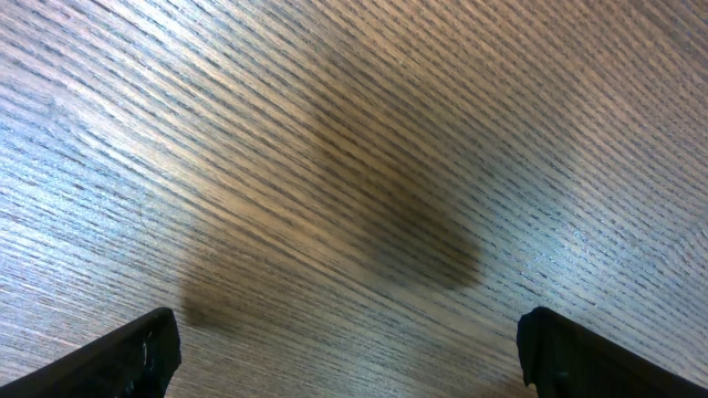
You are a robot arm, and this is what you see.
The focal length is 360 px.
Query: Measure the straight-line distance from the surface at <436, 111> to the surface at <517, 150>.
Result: 2.5cm
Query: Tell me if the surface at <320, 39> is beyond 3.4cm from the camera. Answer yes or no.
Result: Yes
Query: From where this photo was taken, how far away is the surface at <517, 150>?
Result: 9.5cm
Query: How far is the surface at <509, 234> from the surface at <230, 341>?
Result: 8.8cm
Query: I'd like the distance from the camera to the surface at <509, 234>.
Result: 10.4cm
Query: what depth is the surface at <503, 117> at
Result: 9.2cm
